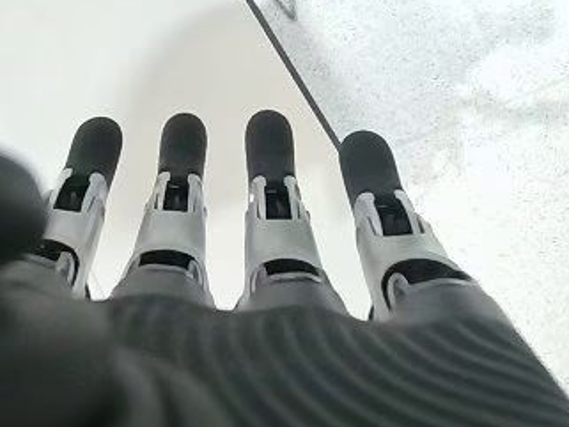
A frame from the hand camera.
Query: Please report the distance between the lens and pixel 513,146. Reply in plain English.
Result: Around 20.9 in.
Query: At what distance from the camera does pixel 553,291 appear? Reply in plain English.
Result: Close to 23.3 in.
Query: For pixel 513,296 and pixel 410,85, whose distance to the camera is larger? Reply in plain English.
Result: Pixel 513,296 is more distant.
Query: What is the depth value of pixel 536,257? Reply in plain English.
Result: Somewhere near 22.8 in.
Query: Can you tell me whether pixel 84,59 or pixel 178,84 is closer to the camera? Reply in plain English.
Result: Pretty sure it's pixel 84,59.
